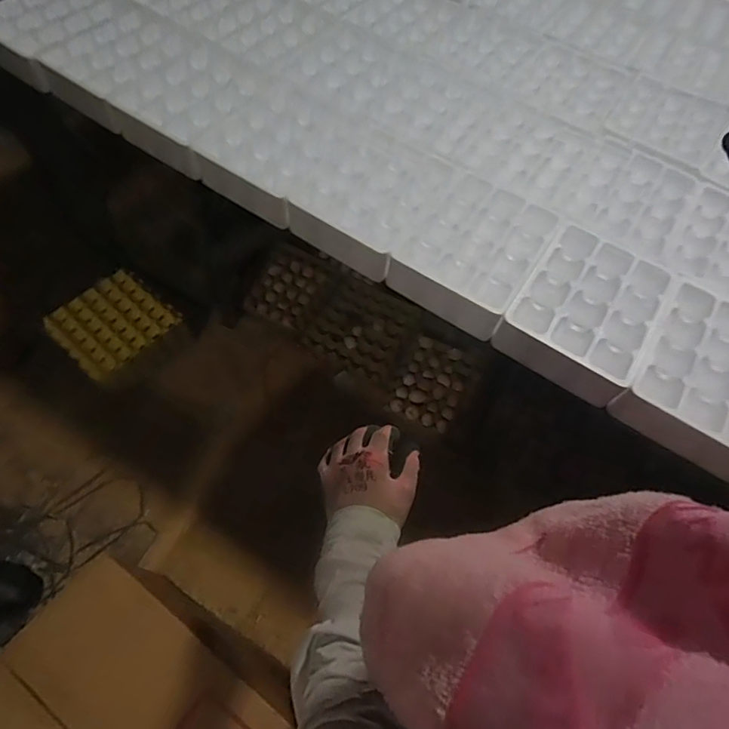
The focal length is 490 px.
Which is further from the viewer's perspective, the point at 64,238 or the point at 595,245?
the point at 64,238

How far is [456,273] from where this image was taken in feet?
2.302

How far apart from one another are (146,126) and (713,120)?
1.015 meters

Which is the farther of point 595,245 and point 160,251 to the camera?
point 160,251

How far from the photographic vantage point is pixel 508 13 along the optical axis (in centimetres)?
109.4

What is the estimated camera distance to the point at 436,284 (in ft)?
2.272

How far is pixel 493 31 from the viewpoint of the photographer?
1040 mm

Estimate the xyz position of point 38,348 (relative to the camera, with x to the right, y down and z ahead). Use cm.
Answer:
(-91.4, -4.5, 136.4)

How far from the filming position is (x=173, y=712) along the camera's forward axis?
58.8cm

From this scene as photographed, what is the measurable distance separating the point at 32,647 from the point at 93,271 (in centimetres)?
119.0

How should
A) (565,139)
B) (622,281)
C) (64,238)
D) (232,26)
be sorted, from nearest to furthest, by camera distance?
(622,281), (565,139), (232,26), (64,238)

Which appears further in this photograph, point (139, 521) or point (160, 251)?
point (160, 251)

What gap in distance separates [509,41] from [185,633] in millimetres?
1226

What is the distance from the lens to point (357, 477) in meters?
0.425

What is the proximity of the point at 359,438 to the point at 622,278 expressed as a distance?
493 millimetres

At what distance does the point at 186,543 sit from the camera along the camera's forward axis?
48.64 inches

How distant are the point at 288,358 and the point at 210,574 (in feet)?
2.099

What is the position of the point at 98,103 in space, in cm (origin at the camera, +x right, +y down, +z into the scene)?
(-45.7, -44.9, 83.6)

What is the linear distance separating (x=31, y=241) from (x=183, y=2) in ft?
2.699

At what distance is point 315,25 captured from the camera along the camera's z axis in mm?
1019

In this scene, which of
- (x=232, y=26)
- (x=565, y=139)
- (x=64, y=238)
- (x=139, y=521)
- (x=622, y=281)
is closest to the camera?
(x=622, y=281)

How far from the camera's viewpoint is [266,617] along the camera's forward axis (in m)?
1.197

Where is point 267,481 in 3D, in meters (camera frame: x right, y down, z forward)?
(-0.226, 0.272, 1.137)
